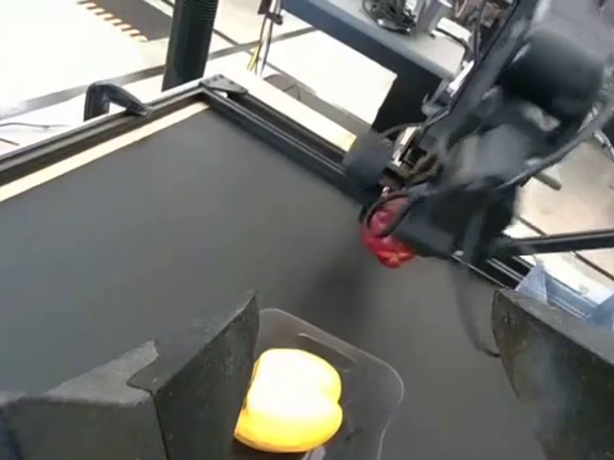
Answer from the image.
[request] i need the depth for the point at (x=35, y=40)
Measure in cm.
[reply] Approximately 220.1 centimeters.
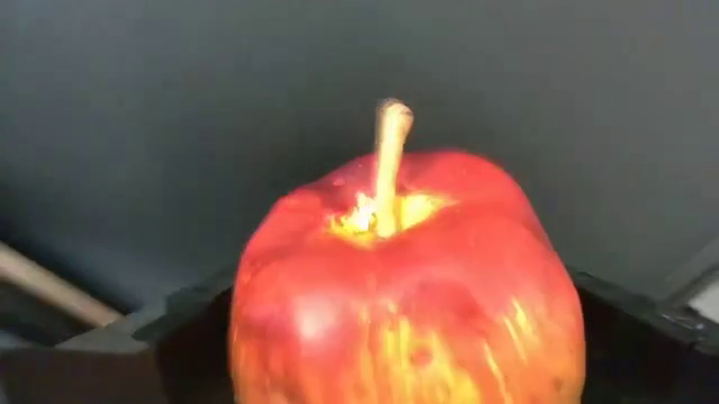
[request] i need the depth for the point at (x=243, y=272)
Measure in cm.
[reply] Approximately 7.3 centimeters.
